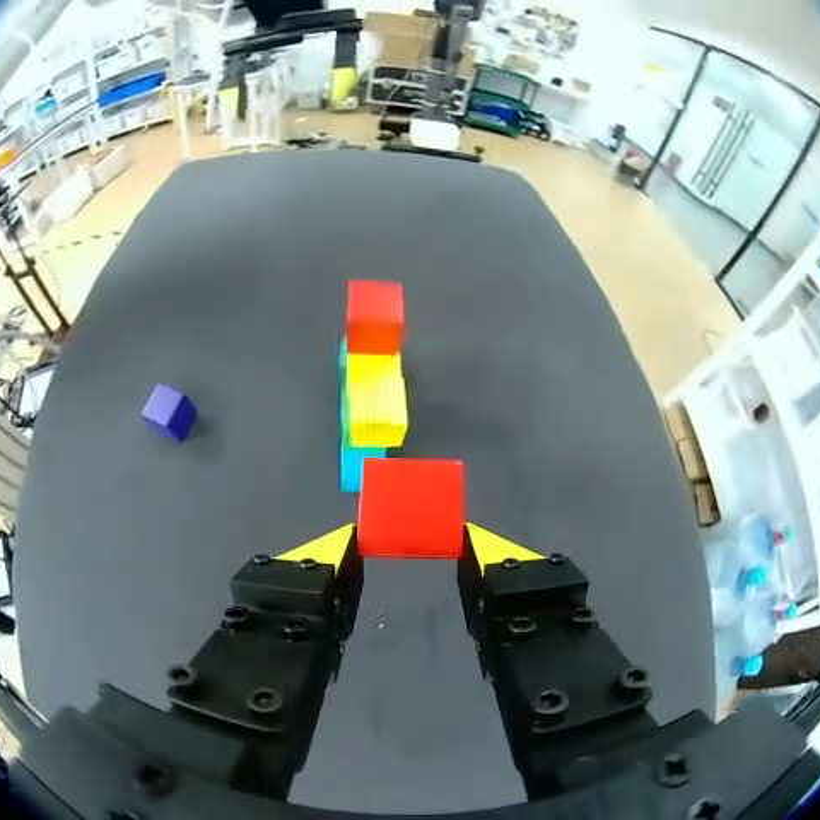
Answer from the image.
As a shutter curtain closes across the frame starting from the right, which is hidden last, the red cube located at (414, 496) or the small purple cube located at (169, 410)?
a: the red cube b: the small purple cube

b

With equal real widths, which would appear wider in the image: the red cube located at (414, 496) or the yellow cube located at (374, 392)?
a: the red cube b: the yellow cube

a

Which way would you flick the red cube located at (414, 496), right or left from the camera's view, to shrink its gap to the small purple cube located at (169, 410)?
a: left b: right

a

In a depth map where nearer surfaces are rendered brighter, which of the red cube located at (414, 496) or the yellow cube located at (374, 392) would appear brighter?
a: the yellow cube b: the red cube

b

